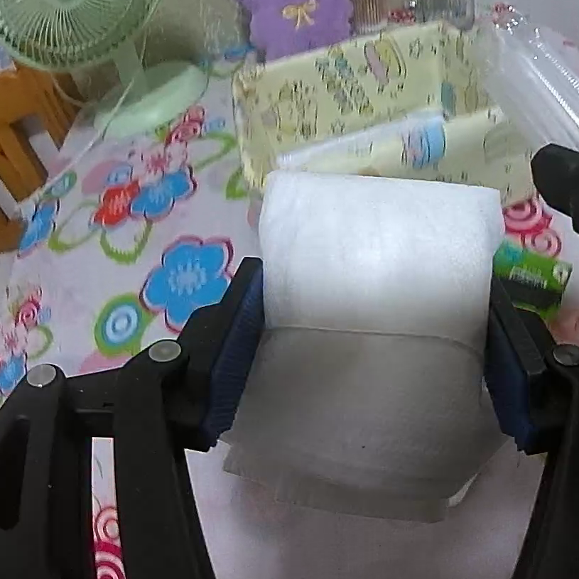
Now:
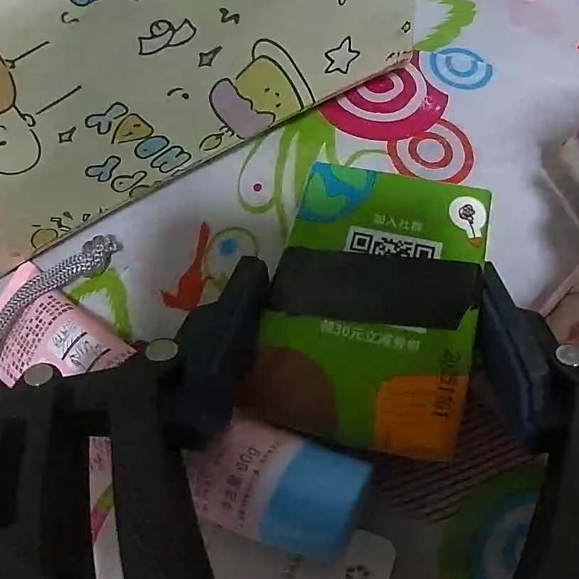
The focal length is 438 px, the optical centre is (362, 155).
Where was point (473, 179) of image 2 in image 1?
[561, 256]
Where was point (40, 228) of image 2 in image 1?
hidden
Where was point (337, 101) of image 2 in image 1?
hidden
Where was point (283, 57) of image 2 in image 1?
hidden
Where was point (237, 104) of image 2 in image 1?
hidden
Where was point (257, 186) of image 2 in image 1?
hidden
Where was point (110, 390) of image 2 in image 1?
on the gripper
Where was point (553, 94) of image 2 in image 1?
out of view
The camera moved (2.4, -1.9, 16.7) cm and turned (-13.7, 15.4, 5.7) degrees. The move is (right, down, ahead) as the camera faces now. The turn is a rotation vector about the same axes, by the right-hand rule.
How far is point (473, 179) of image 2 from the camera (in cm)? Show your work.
Match in image 1: (561, 256)
Lens distortion: too large to triangulate
Depth ≈ 14.8 cm
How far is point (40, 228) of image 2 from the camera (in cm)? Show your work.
Match in image 1: hidden, so can't triangulate
Depth ≈ 11.4 cm
